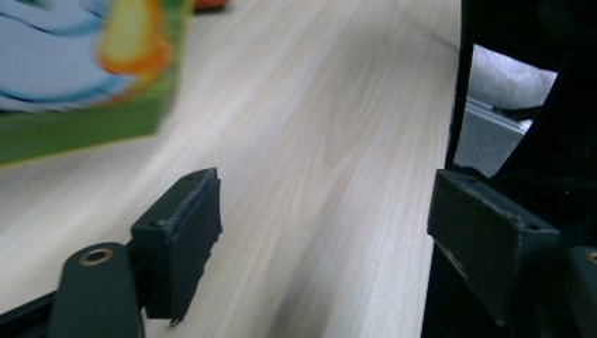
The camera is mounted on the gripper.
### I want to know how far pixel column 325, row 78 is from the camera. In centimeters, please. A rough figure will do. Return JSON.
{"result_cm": 23}

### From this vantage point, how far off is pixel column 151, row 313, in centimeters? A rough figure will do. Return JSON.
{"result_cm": 7}

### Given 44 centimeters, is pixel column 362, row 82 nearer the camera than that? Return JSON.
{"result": true}

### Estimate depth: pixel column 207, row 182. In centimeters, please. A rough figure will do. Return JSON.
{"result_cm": 9}

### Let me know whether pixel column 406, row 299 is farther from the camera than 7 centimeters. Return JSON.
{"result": true}

